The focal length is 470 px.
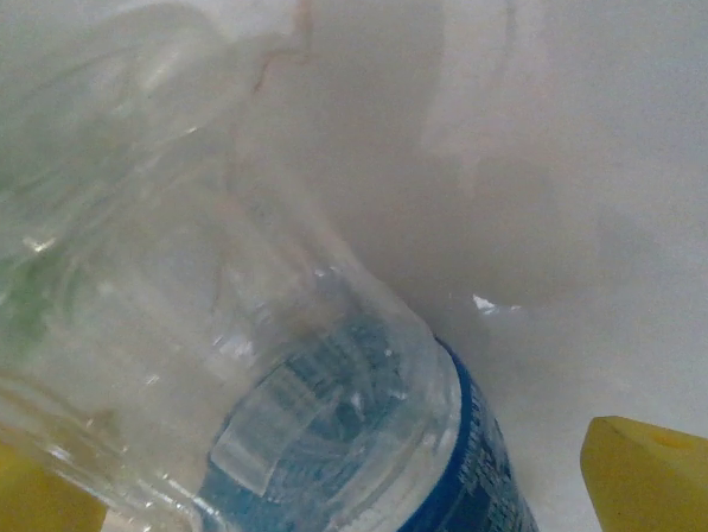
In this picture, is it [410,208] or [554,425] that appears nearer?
[410,208]

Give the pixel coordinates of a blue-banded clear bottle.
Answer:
(325,436)

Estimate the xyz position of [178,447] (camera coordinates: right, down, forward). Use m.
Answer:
(-0.048, 0.049, 0.125)

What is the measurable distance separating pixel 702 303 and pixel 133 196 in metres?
0.138

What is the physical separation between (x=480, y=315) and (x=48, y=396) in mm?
117

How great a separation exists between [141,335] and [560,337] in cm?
10.8

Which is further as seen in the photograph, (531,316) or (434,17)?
(531,316)

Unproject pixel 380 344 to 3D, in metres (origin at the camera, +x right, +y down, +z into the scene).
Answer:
(0.006, 0.020, 0.117)

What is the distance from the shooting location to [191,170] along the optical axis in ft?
0.338

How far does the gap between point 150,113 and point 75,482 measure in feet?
0.238

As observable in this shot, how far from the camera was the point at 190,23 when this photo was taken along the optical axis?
90 millimetres

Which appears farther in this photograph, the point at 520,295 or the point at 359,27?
the point at 520,295

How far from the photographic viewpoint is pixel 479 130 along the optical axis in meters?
0.098

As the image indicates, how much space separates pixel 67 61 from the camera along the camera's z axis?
3.68 inches

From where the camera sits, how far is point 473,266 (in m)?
0.111

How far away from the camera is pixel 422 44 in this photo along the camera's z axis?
3.60 inches

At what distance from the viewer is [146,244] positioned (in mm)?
111

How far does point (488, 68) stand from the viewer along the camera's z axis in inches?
3.66
